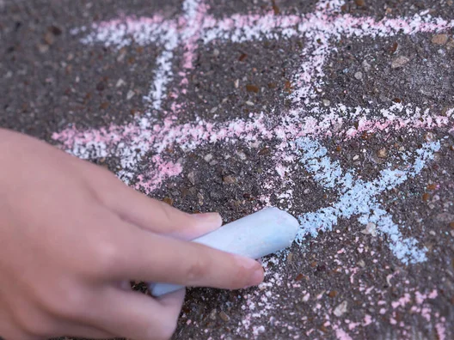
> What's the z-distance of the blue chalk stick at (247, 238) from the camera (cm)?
The camera is 32.7 centimetres from the blue chalk stick at (247, 238).
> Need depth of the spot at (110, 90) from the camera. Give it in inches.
Approximately 16.5 inches.
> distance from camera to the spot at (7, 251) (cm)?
About 29.5 centimetres.
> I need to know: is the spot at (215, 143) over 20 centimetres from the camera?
yep
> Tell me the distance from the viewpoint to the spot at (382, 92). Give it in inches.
The camera is 14.4 inches from the spot at (382, 92).
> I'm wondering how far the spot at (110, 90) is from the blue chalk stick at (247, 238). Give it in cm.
Looks like 14.1 centimetres.
